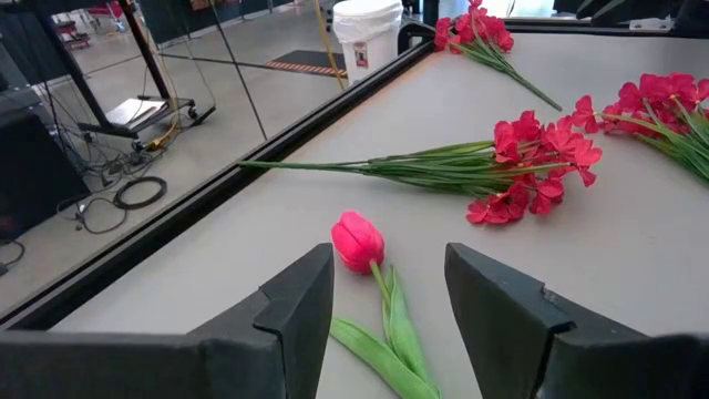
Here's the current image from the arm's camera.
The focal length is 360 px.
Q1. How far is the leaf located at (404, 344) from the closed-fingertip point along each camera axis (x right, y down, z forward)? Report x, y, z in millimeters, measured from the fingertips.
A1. [16, 58, 86]

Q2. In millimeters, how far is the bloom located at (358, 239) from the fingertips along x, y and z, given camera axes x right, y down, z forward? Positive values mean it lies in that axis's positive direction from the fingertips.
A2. [-9, 5, 125]

